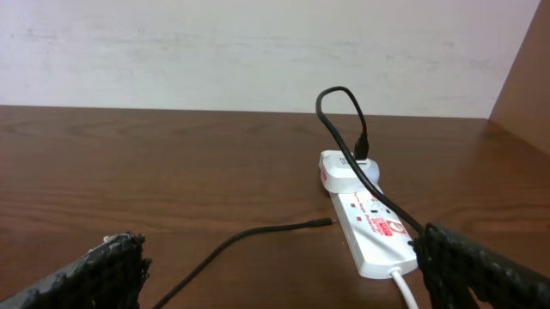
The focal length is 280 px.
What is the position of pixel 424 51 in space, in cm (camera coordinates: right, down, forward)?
(31.1, -20.9, 56.5)

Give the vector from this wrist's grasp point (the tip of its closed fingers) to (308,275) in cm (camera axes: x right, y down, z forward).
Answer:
(3.6, 8.6, 17.8)

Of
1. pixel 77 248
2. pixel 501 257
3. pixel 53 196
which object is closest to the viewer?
pixel 501 257

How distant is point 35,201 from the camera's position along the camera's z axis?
343 mm

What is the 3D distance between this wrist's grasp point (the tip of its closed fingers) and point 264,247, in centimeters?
21.6

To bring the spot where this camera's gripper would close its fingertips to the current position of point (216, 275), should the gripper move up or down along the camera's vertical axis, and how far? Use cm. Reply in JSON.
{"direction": "down", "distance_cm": 8.3}

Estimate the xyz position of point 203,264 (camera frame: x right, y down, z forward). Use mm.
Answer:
(-69, 111, 276)

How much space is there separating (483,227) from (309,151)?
0.844 feet

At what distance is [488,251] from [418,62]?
0.600 m

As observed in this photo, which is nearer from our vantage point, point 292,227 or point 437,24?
point 292,227

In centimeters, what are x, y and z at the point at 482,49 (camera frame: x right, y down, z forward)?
(43.2, -21.4, 56.8)

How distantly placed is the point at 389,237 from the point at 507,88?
1.811 ft

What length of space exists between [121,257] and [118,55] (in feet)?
1.855

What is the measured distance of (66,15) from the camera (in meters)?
0.500

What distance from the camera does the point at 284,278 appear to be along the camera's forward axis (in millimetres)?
269

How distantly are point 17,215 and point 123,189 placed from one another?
0.112m

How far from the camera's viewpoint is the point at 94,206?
0.341 m

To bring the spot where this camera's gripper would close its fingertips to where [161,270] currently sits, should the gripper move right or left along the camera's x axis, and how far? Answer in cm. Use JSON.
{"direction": "left", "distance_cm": 10.8}

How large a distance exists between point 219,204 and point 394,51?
0.464 meters

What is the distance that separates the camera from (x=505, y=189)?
1.348 feet

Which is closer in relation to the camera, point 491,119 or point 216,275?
point 216,275

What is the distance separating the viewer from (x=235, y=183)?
0.394 m

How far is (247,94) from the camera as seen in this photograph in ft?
1.940

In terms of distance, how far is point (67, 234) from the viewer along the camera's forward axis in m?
0.302

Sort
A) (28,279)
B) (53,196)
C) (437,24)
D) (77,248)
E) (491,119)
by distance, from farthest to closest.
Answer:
1. (491,119)
2. (437,24)
3. (53,196)
4. (77,248)
5. (28,279)

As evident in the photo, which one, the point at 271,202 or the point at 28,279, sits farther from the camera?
the point at 271,202

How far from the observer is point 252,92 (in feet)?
1.931
